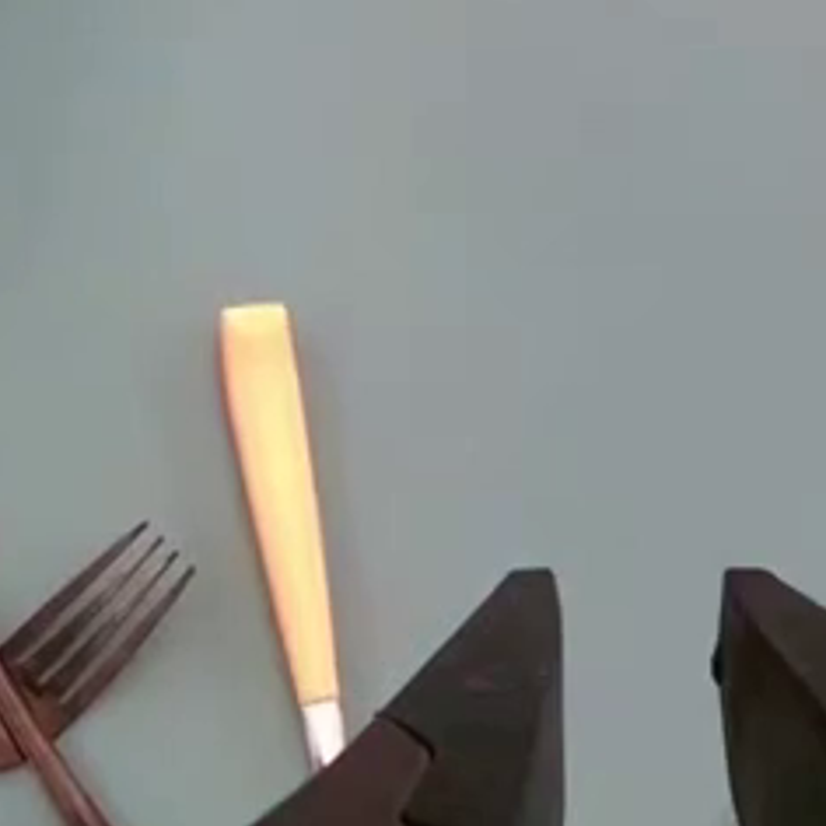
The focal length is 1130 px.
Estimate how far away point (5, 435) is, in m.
0.293
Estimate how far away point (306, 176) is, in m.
0.349
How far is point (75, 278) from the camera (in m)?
0.315
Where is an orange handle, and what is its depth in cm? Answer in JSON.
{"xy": [253, 327], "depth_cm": 30.8}
